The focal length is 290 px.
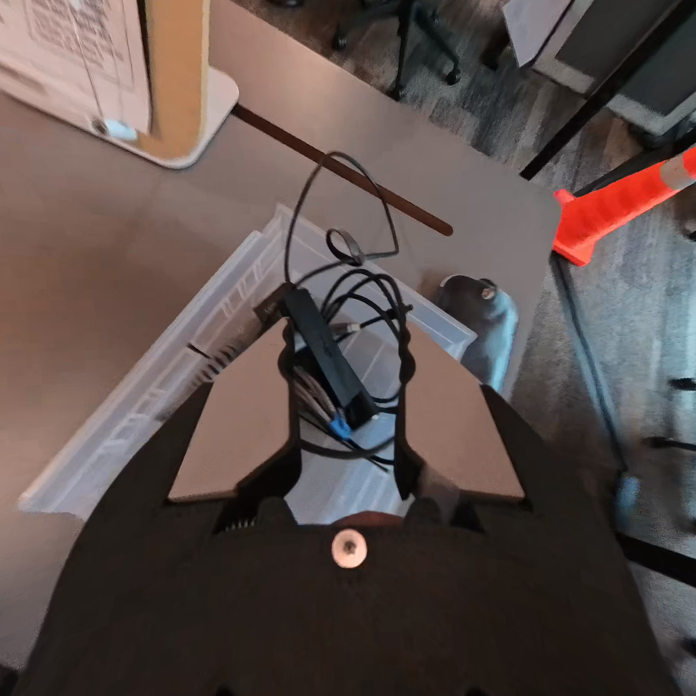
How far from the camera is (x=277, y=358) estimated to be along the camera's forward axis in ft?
0.340

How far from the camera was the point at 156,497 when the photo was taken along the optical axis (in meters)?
0.061

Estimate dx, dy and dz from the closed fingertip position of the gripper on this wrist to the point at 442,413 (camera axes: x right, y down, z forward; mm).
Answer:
(27, 32, -71)

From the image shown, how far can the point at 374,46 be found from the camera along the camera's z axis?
153.5 centimetres

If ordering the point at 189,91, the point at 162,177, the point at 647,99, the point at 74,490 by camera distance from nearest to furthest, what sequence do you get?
the point at 74,490 < the point at 189,91 < the point at 162,177 < the point at 647,99

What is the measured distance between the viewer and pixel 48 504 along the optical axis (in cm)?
19.6

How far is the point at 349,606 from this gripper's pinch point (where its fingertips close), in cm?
12.1

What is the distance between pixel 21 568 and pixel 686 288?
2.558m

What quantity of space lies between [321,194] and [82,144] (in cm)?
28.0

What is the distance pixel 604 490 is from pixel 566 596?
5.385 feet

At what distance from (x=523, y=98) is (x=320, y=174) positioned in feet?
6.789

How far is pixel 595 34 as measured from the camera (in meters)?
0.411

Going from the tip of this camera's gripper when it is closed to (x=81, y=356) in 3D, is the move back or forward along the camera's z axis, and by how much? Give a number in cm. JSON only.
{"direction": "forward", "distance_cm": 13.9}

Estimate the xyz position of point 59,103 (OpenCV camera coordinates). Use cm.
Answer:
(-24.1, -20.4, 24.4)

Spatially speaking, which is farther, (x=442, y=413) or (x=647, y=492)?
(x=647, y=492)

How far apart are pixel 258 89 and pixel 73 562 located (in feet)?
1.771

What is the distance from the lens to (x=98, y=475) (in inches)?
8.98

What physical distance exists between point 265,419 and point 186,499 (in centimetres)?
2.5

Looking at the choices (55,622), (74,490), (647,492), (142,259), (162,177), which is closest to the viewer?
(55,622)

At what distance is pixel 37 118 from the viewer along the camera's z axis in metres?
0.336

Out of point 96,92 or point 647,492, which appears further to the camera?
point 647,492

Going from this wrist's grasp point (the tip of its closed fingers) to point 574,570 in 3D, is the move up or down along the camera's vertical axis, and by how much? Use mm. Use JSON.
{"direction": "down", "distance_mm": 53}

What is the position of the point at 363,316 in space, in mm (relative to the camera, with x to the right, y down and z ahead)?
(18, -38, 348)

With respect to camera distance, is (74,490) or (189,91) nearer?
(74,490)

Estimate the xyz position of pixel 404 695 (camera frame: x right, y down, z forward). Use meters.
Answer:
(0.007, 0.043, 0.036)

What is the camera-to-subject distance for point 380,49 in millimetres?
1536

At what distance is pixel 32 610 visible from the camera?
24.3cm
